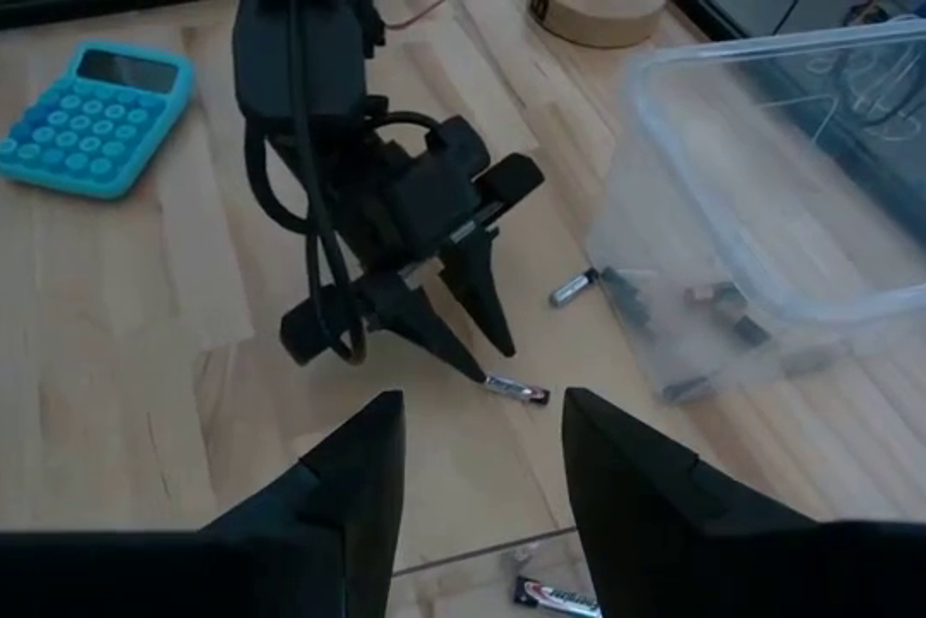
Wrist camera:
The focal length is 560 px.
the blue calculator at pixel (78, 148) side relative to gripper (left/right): left
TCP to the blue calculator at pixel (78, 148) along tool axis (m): 0.34
